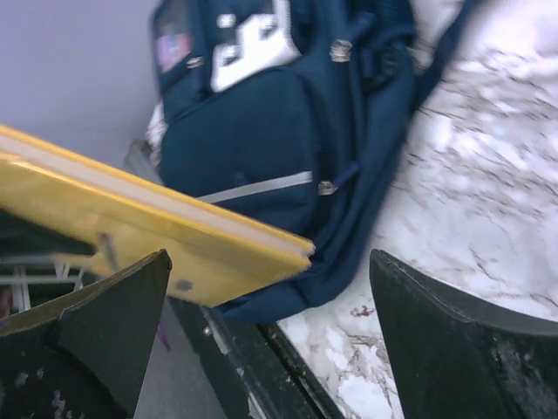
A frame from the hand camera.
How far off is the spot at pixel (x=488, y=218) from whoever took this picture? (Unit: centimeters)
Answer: 25.6 centimeters.
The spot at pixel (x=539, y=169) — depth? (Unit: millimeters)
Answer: 237 millimeters.
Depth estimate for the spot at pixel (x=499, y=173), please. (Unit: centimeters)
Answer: 25.4 centimeters.
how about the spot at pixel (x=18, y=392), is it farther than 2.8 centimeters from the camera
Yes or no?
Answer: Yes.
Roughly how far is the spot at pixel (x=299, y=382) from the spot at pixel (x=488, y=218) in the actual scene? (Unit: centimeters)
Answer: 25.3 centimeters.
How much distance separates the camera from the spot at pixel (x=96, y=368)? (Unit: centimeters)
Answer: 9.0 centimeters.
